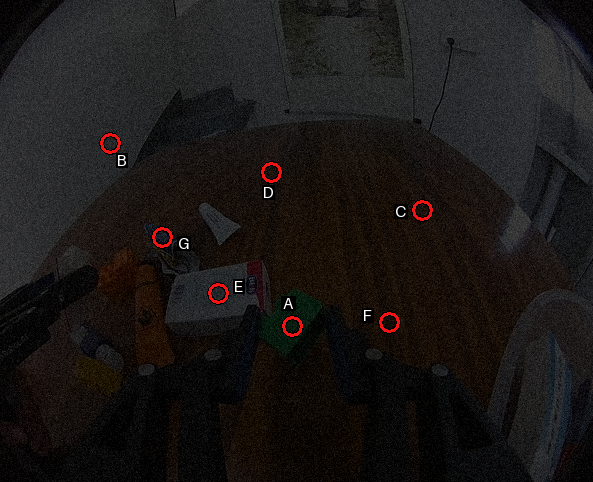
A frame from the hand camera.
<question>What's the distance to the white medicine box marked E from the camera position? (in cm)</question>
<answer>15.1 centimeters or so.</answer>
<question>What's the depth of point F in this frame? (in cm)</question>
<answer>It's 14.4 centimeters away.</answer>
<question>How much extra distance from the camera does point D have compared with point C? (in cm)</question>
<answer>Point D sits 11.7 centimeters further back.</answer>
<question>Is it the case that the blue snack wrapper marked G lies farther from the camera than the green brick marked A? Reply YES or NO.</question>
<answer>YES.</answer>
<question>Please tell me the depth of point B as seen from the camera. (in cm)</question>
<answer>Close to 117.6 centimeters.</answer>
